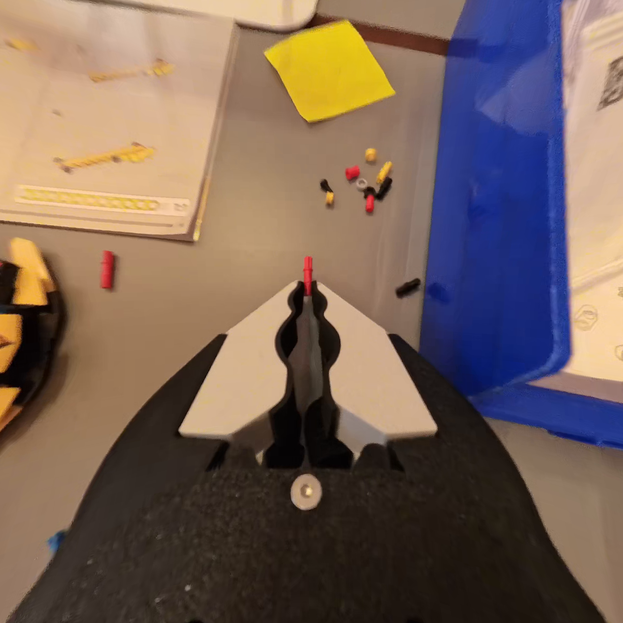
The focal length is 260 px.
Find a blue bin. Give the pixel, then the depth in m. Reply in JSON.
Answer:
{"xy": [499, 202], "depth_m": 0.094}

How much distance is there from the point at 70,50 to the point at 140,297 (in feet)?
0.669

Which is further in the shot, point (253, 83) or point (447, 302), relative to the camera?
point (253, 83)

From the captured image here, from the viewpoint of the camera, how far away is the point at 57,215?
166 millimetres

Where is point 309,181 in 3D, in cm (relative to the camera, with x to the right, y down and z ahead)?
(-0.1, -9.1, 18.3)

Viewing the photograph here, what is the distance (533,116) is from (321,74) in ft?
0.600

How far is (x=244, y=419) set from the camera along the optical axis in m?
0.067

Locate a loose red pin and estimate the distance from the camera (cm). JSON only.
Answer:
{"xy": [107, 269], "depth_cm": 15.6}

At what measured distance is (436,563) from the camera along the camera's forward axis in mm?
41

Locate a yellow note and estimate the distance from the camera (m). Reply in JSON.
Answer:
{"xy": [330, 70], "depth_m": 0.203}

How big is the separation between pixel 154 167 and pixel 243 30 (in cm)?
14.3

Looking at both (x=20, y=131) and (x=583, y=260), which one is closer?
(x=583, y=260)

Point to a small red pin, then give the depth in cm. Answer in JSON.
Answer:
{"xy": [308, 269], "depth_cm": 15.2}

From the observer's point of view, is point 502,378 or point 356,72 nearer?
point 502,378

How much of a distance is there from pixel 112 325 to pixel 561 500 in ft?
0.889

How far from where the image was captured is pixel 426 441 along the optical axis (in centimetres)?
6.2

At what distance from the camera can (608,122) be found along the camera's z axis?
0.079 m

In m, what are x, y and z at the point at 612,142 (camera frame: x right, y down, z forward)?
(0.095, -0.053, 0.083)

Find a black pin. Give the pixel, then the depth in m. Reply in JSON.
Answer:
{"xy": [408, 287], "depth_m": 0.164}

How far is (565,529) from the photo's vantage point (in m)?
0.139

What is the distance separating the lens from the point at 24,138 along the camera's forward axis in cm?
17.6

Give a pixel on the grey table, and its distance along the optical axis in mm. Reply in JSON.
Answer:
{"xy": [269, 236], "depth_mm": 172}

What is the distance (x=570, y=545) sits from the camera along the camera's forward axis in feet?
0.450
